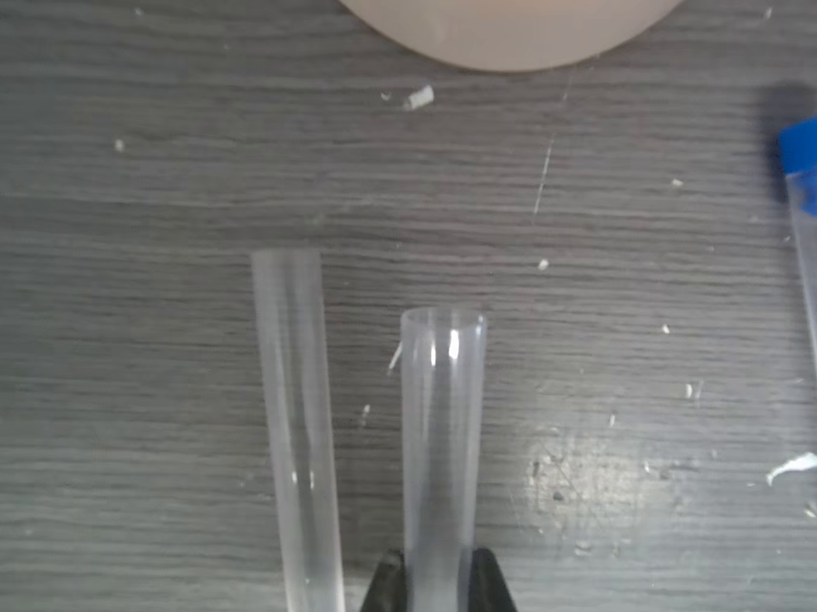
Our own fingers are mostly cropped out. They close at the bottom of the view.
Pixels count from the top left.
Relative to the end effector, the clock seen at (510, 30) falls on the right.
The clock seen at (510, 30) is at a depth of 9.0 cm.
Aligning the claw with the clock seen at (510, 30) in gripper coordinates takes 1.9 cm right and 10.7 cm up.
